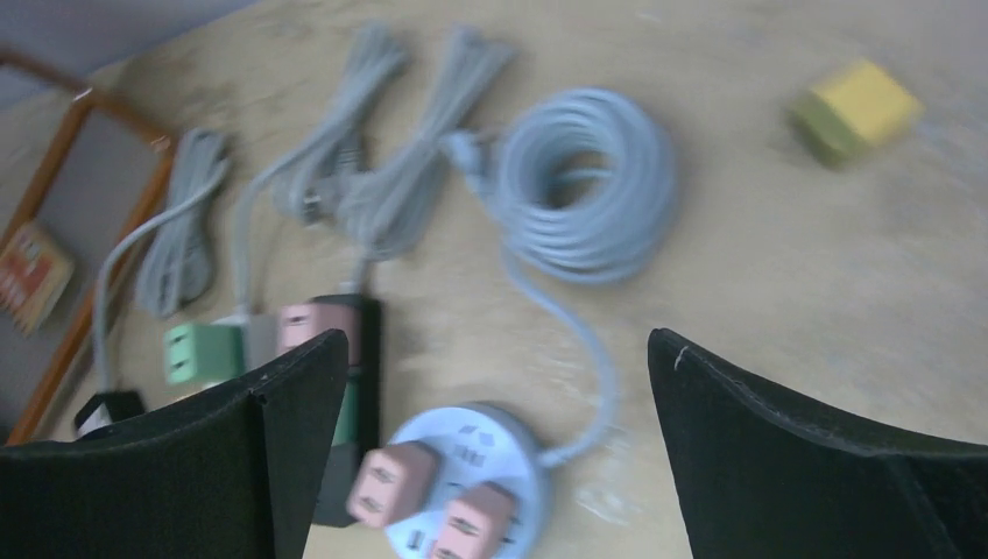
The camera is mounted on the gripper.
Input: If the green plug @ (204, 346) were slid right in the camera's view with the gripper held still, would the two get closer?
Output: Yes
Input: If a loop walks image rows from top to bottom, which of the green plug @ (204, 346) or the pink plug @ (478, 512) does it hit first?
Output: The green plug
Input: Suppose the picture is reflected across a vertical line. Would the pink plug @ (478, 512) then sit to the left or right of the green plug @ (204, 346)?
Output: Left
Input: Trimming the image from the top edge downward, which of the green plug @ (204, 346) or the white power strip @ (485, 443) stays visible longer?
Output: The white power strip
